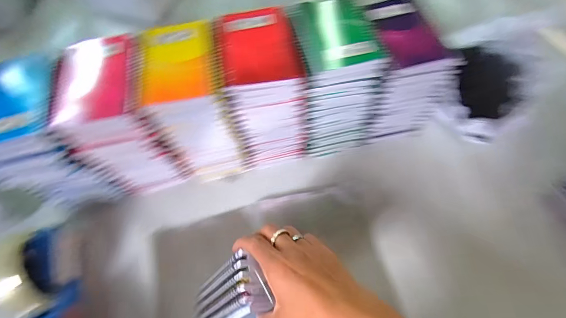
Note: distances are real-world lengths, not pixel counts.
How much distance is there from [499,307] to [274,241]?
13.87 inches

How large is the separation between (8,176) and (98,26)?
17.76 inches

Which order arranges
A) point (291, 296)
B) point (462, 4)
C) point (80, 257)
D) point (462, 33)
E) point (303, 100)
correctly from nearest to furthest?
point (291, 296)
point (303, 100)
point (80, 257)
point (462, 33)
point (462, 4)

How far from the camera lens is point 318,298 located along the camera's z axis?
24.9 centimetres

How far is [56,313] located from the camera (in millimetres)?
399

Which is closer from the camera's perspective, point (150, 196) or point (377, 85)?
point (377, 85)

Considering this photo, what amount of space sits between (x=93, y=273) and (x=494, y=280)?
0.563 metres

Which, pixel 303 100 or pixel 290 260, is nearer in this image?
pixel 290 260

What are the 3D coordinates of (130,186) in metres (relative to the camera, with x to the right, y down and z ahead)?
(-0.242, 0.043, 0.504)

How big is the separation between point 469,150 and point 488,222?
109mm

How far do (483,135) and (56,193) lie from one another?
669 mm

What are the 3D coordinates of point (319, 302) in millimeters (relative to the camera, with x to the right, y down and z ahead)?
(28, 111, 247)

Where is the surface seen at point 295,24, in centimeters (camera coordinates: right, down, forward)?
(1.7, -17.6, 41.1)

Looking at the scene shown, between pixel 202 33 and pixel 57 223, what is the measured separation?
39.0cm

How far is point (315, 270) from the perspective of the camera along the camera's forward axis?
0.867ft

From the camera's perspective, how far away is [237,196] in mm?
596

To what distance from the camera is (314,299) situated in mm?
249

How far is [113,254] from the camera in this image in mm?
493

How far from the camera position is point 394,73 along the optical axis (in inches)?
15.77

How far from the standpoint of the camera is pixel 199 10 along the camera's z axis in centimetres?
74.8

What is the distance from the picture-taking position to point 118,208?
51.8cm

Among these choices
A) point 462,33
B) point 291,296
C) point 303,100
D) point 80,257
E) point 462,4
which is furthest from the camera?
point 462,4

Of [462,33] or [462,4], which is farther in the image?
[462,4]
